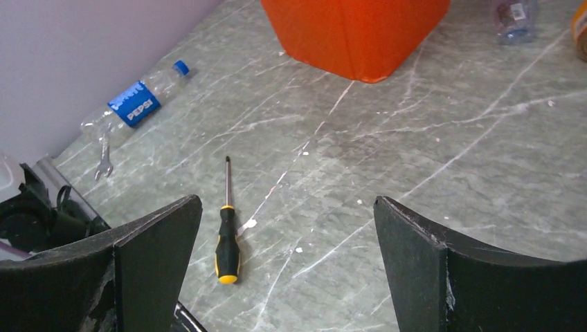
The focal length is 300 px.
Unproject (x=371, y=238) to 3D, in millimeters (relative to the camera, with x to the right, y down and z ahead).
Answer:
(83, 85, 344)

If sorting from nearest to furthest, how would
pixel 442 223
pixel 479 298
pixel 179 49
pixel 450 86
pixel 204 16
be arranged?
1. pixel 479 298
2. pixel 442 223
3. pixel 450 86
4. pixel 179 49
5. pixel 204 16

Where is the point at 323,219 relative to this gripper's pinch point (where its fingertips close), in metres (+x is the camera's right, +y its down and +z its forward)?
(0.037, 0.050, 0.226)

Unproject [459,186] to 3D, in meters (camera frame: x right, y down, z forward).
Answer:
(0.186, 0.025, 0.346)

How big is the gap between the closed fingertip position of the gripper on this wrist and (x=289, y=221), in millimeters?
245

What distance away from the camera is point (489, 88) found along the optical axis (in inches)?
15.98

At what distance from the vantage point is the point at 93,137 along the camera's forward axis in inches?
24.26

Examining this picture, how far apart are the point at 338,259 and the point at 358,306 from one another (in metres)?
0.054

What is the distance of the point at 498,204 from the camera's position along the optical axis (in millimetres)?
323

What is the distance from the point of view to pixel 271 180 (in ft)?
1.417

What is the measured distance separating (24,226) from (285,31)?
0.466 meters

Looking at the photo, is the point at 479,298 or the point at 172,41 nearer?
the point at 479,298

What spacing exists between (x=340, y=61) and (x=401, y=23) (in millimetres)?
102

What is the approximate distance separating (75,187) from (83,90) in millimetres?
224

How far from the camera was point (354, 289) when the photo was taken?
1.051ft

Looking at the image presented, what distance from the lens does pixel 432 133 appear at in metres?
0.395

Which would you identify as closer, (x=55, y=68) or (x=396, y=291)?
(x=396, y=291)

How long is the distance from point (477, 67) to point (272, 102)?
32.0 cm

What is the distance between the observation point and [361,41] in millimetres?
412

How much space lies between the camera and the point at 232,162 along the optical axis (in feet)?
1.556

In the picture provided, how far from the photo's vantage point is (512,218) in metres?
0.311

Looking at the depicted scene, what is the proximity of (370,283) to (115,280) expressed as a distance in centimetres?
28.5

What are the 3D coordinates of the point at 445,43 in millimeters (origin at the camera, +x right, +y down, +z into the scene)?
(234, -194, 476)

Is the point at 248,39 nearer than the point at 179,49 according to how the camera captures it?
Yes

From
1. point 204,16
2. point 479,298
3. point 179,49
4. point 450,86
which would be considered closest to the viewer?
point 479,298

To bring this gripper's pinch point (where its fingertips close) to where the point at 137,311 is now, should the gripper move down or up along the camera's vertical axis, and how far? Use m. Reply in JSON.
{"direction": "down", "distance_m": 0.027}

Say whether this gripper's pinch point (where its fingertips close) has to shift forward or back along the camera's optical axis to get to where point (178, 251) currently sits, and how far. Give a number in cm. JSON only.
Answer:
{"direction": "back", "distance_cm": 2.6}
